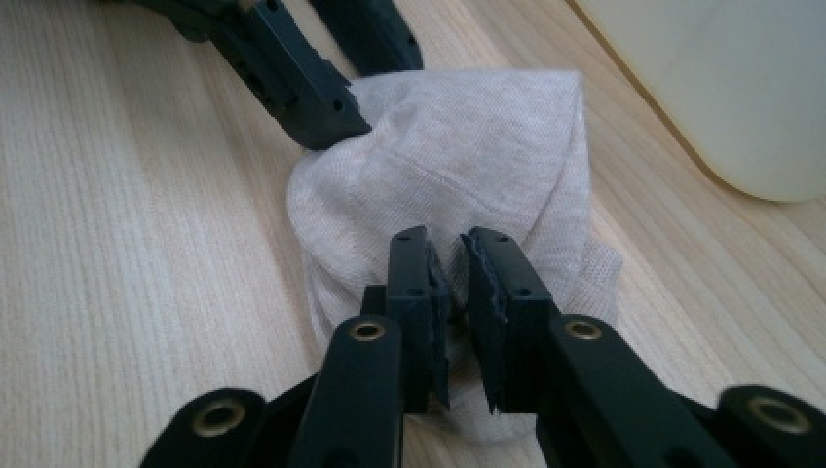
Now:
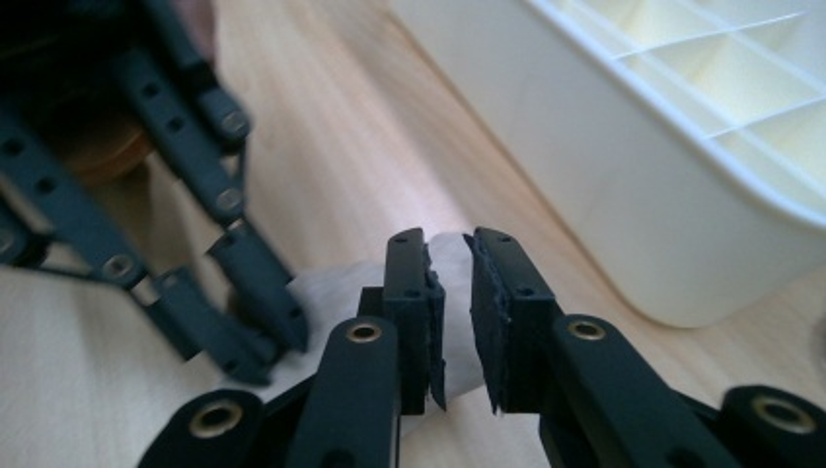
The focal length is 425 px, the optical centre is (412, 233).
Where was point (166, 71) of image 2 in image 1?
moved
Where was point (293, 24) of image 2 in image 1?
out of view
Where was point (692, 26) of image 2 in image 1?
out of view
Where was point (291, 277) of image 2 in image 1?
moved
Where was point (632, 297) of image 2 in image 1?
[719, 164]
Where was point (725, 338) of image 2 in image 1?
out of view
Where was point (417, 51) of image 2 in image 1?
out of view
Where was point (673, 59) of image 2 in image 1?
out of view
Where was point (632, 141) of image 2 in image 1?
out of view
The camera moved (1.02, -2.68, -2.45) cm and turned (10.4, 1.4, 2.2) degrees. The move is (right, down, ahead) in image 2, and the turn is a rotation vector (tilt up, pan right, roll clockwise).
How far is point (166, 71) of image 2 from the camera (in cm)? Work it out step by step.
Match in image 1: it moved, so can't triangulate
Estimated depth ≈ 11.6 cm
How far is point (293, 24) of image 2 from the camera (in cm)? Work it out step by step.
Match in image 1: out of view, so can't triangulate
Estimated depth ≈ 27.9 cm
